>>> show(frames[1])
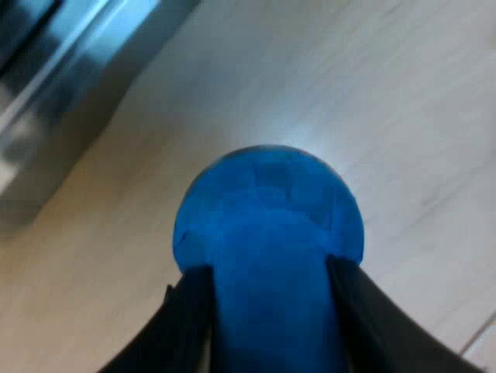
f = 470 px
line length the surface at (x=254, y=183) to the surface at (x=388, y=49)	18.8 cm
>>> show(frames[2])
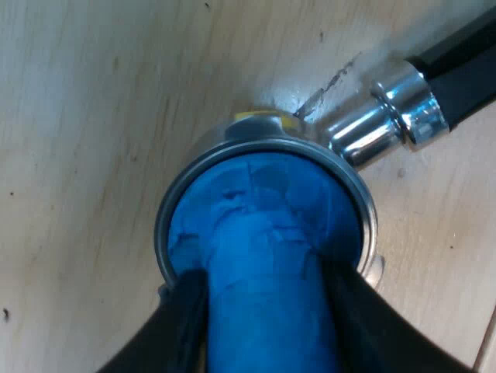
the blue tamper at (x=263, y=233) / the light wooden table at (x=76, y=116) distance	8.3 cm
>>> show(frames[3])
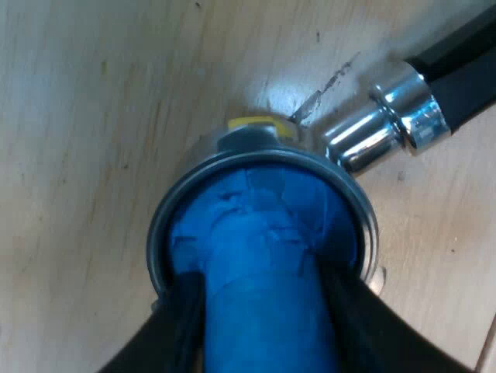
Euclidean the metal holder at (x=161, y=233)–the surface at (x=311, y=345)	5.1 cm
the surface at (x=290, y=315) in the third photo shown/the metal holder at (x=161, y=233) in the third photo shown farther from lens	the metal holder at (x=161, y=233) in the third photo shown
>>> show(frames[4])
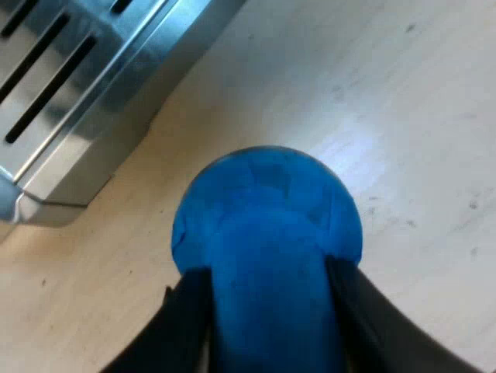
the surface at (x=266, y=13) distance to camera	26.6 cm
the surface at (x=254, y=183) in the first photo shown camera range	11.2 cm
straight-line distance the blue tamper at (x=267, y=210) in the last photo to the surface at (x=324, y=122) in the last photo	17.2 cm
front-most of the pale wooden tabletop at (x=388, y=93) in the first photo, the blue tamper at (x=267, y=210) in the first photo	the blue tamper
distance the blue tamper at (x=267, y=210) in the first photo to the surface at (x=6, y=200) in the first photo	15.0 cm
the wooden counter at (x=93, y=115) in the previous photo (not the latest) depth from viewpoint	14.4 cm
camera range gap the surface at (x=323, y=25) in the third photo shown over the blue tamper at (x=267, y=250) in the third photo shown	4.1 cm
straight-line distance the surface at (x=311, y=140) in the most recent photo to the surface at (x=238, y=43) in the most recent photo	6.9 cm
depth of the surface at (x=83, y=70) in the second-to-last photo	14.1 cm
